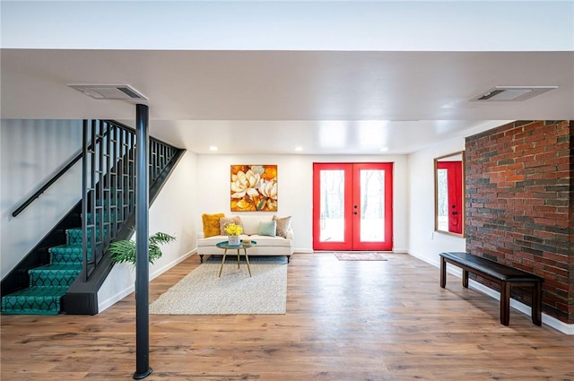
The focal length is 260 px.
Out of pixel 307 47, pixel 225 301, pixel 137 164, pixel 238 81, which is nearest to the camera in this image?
pixel 307 47

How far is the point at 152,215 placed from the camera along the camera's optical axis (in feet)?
13.7

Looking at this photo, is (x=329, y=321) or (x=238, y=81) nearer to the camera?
(x=238, y=81)

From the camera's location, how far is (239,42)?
1.23m

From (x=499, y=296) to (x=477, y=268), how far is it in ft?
2.18

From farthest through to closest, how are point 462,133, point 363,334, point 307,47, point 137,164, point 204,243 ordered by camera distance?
point 204,243, point 462,133, point 363,334, point 137,164, point 307,47

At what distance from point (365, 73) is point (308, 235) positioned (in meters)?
5.06

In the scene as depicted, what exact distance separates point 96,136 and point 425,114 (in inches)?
160

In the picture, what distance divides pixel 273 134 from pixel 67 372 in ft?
11.4

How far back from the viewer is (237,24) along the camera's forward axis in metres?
1.23

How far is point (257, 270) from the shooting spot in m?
4.69

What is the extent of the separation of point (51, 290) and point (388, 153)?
249 inches

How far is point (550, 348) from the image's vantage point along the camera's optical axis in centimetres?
232

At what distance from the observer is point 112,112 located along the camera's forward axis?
87.7 inches

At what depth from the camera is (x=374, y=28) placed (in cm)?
122

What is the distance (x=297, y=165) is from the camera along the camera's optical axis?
6254 millimetres

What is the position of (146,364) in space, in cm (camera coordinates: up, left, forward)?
(-133, 107, 199)

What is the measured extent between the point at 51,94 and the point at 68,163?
2499 mm

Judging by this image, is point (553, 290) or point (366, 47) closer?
point (366, 47)

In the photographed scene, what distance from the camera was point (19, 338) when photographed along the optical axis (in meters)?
2.46

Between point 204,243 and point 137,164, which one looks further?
point 204,243

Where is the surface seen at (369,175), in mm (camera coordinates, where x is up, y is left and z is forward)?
(369, -1985, 6305)

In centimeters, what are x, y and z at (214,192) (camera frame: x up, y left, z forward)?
(-4, 173, 626)
